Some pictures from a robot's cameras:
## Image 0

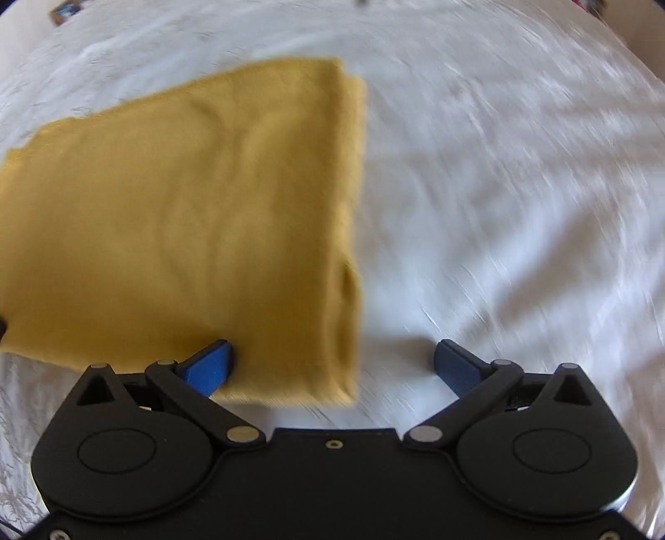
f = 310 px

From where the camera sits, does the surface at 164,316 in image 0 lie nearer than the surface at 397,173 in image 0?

Yes.

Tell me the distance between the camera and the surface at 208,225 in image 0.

15.5 centimeters, roughly.

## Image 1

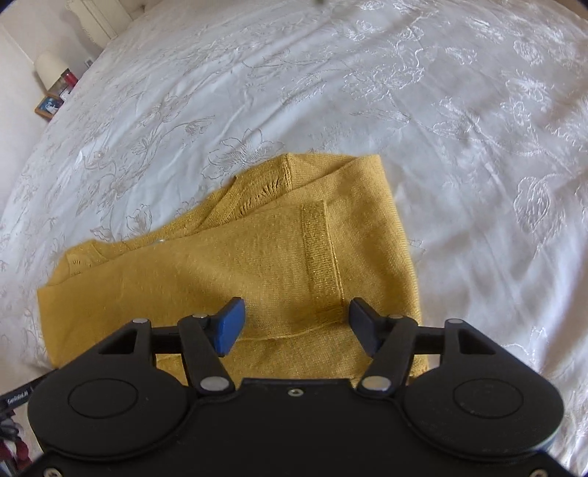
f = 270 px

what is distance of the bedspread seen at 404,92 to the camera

It's roughly 21.5 centimeters from the lens.

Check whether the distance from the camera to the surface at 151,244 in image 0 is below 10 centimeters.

No.

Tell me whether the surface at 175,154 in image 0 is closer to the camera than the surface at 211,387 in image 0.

No.

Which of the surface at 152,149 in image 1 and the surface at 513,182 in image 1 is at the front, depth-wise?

the surface at 513,182 in image 1

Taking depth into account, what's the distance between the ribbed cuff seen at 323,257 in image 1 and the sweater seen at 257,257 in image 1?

I'd say 4.4 centimeters.

